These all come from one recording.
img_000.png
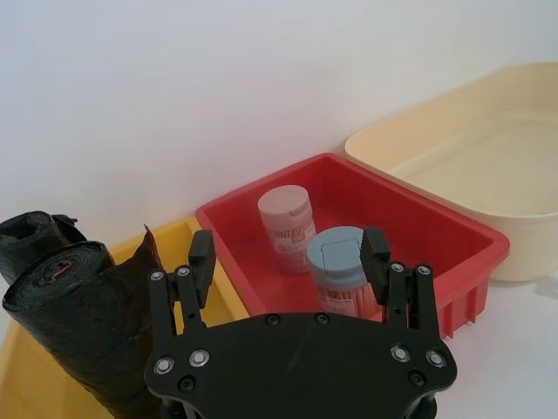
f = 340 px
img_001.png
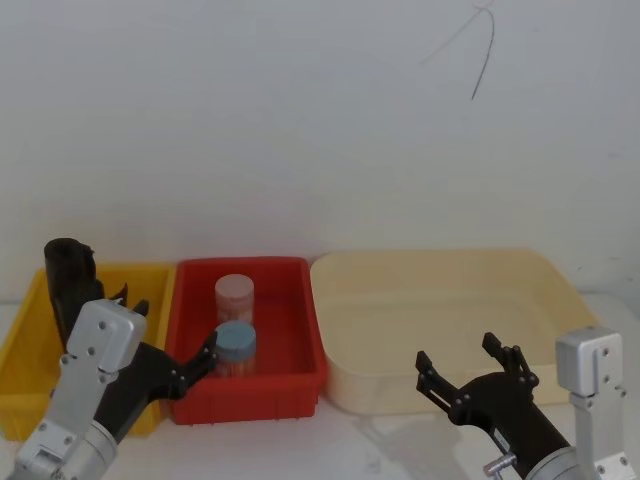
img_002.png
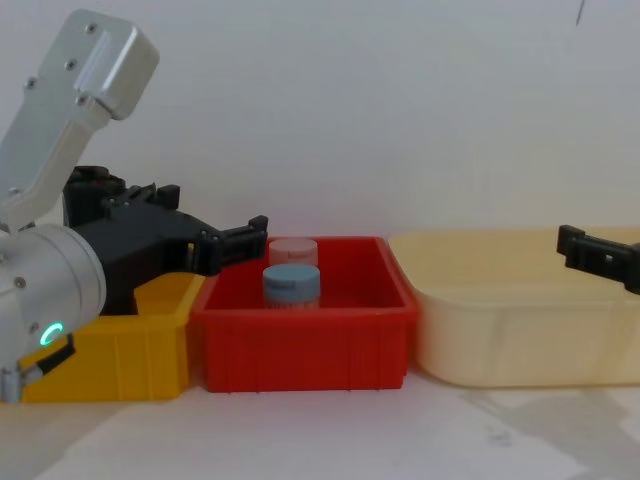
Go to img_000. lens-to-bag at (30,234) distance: 235 millimeters.
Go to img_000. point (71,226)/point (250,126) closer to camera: Point (71,226).
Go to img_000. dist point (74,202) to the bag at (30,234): 120 millimeters.
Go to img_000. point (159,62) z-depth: 323 millimeters.
